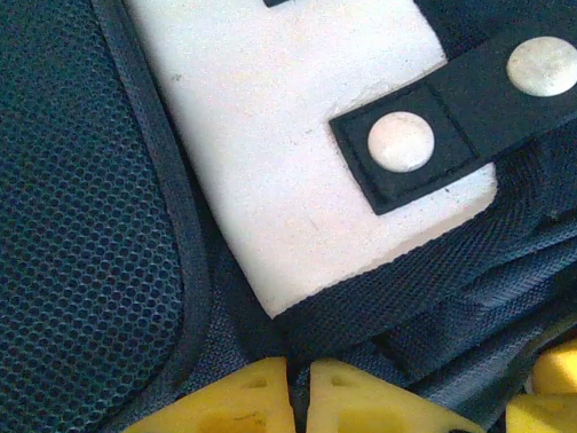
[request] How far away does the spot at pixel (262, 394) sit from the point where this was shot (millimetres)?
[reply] 75 mm
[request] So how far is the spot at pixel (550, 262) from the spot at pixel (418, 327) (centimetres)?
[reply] 3.5 cm
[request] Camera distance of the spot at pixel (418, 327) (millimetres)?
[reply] 97 mm
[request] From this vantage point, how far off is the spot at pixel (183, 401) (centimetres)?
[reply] 7.3 cm
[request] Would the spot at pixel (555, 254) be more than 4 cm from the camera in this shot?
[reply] yep
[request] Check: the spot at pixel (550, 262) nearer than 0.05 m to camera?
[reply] nope
